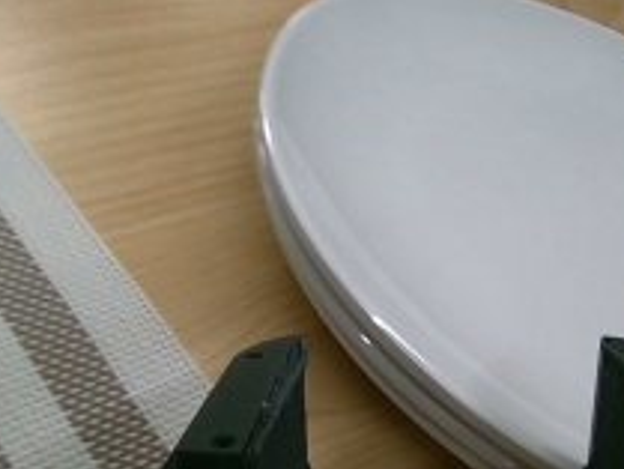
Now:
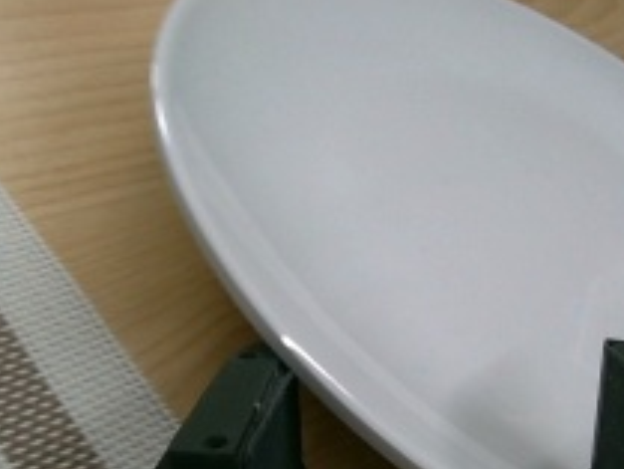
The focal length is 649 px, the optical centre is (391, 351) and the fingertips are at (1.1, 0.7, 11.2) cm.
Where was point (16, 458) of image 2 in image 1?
[89, 439]
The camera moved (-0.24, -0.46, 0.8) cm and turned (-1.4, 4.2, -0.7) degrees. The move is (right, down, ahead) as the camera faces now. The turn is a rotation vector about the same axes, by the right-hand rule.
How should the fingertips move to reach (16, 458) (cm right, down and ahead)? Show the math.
Match in image 1: (89, 439)
Lens distortion: small
With the camera's turn undone = (89, 439) rotated by (1.4, -4.2, 0.7) degrees = (29, 422)
Disparity in y = 422 - 458 = -36 px
Pixels from centre = 422 - 351 = 71 px
Depth = (focal length * move down - pixels from centre * move ahead) / disparity = (649 * (-0.46) - 71 * 0.8) / (-36) = (-298.54 - 56.8) / (-36) = -355.34 / (-36) = 9.9 cm
Right of the camera = (x - centre x) * depth / focal length = (16 - 391) * 9.9 / 649 = -5.7 cm
Down from the camera = (y - centre y) * depth / focal length = (458 - 351) * 9.9 / 649 = 1.6 cm
Offset = (right, down, depth) - fingertips = (-5.7, 1.6, 9.9) - (1.1, 0.7, 11.2) = (-6.8, 0.9, -1.3) cm
If I closed now, would that point be between the fingertips? no
